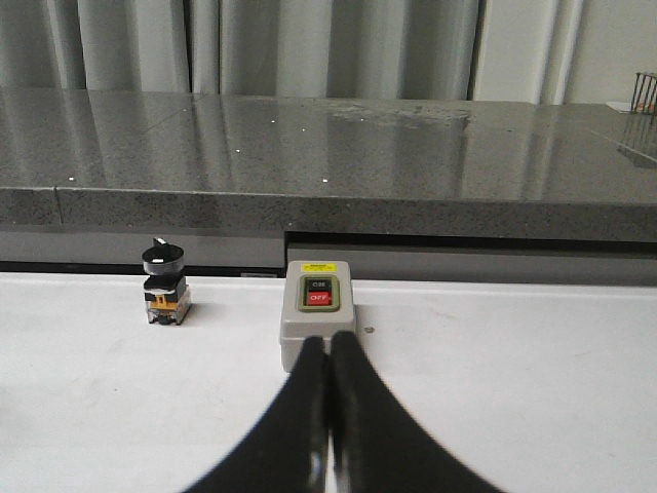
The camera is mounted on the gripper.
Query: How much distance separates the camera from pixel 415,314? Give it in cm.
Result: 46.4cm
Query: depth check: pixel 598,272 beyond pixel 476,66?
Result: no
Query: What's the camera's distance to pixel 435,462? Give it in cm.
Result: 6.7cm
